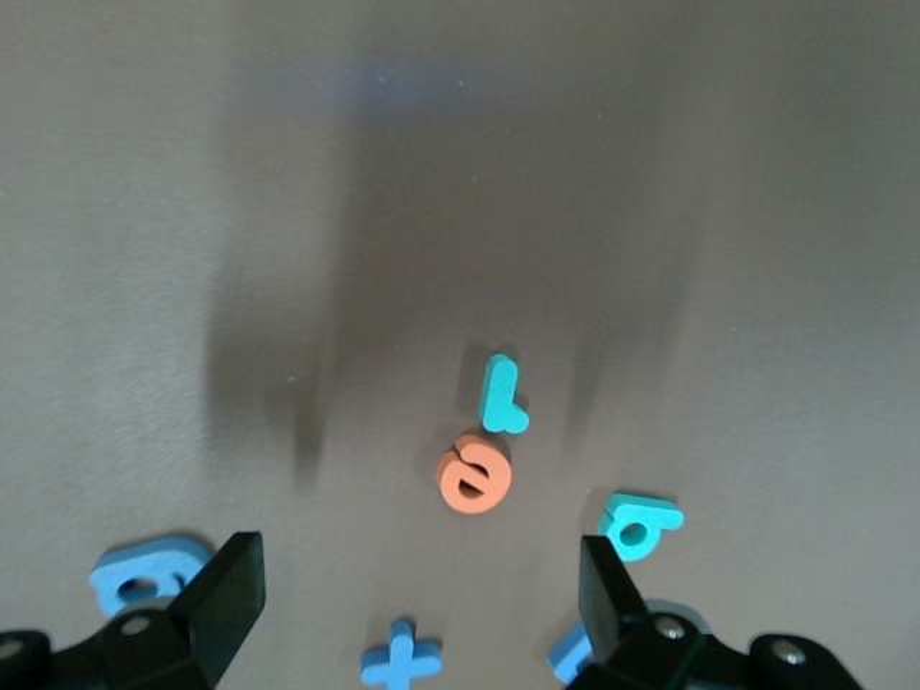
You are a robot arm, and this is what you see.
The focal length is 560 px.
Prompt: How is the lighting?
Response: The lighting is dim and uneven, with soft shadows across the middle.

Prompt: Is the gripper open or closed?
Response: The gripper is open, with its two fingers spread apart.

Prompt: Given the gripper's current pointing direction, how far ahead of the fingertips is the blue plus near x=400, y=659? Round it. Tell me briefly.
Response: About 3 centimeters.

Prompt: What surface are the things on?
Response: They are on a plain, smooth grey surface.

Prompt: what in-plane offset gets the end effector aligned with the blue plus near x=400, y=659 in the wrist cam view
Round it. Tell me briefly.
Response: Shift 1 centimeter left and 6 centimeters down.

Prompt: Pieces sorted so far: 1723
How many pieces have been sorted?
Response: 1723 pieces

